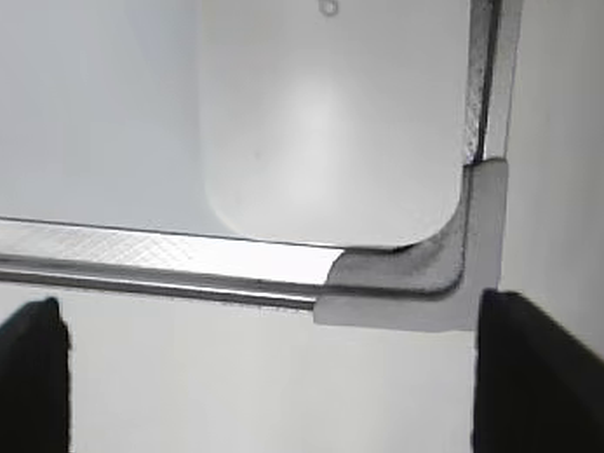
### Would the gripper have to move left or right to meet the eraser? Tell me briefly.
Right, that's it.

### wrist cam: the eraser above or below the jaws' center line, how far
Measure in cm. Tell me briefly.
Roughly 2.0 cm up.

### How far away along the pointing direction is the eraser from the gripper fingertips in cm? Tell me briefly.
Roughly 8.5 cm.

